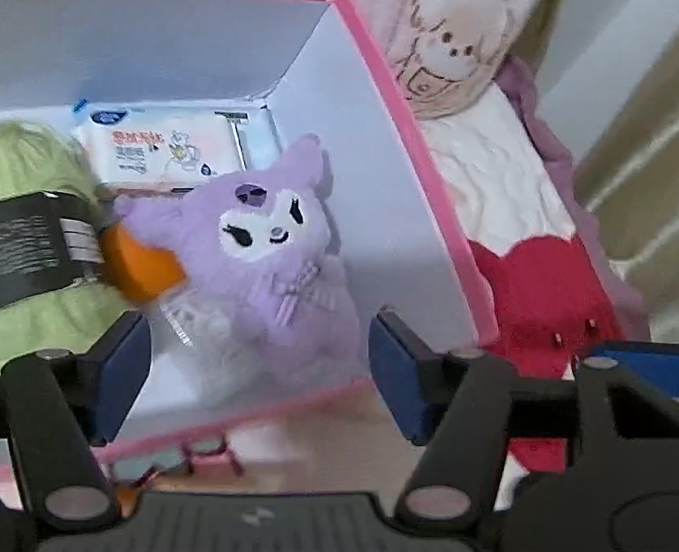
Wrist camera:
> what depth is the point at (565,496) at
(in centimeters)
6.6 cm
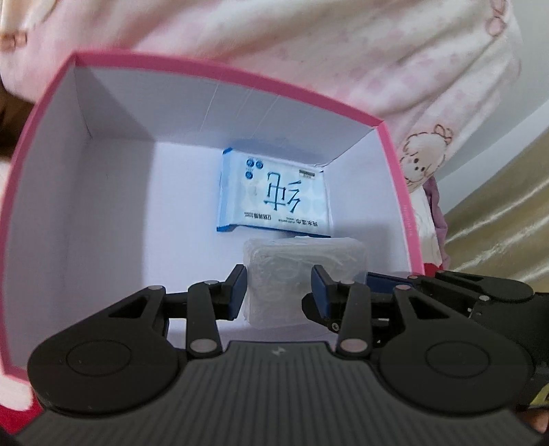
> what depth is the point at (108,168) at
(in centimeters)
20.3 cm
